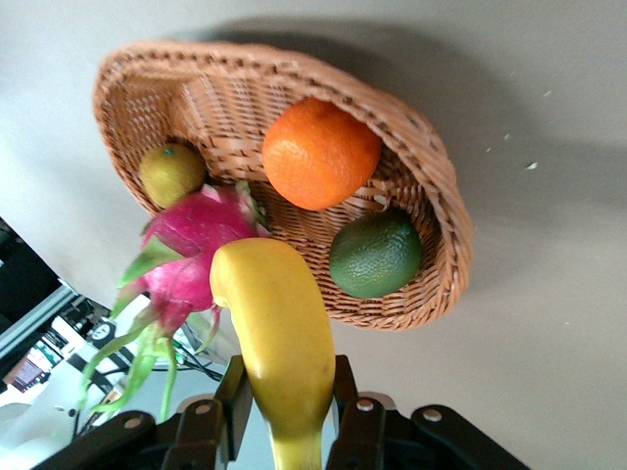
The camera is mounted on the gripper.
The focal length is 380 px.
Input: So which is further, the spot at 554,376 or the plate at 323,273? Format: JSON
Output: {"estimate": null}
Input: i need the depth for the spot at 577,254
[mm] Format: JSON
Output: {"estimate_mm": 261}
